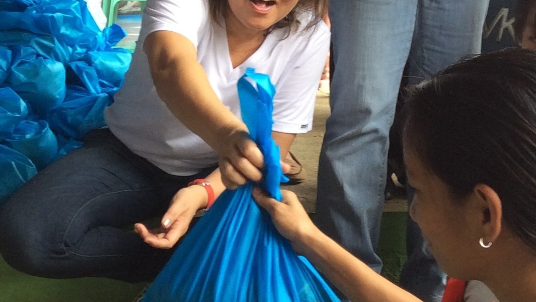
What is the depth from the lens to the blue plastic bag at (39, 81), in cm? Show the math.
Edges: (34, 50), (35, 112)
Physical span parallel to the image plane: about 17.7 cm
Span in pixels = sqrt((35 - 34)^2 + (112 - 50)^2) = 62 px
Focal length: about 820 px
Depth = focal length * physical span / span in pixels = 820 * 17.7 / 62 = 234.1 cm
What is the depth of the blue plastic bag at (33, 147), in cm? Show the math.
Edges: (14, 126), (57, 158)
Physical span parallel to the image plane: about 14.1 cm
Span in pixels = sqrt((57 - 14)^2 + (158 - 126)^2) = 54 px
Depth = focal length * physical span / span in pixels = 820 * 14.1 / 54 = 214.1 cm
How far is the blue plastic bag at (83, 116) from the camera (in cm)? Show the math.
Edges: (51, 109), (104, 124)
Physical span parallel to the image plane: about 15.8 cm
Span in pixels = sqrt((104 - 51)^2 + (124 - 109)^2) = 55 px
Depth = focal length * physical span / span in pixels = 820 * 15.8 / 55 = 235.6 cm
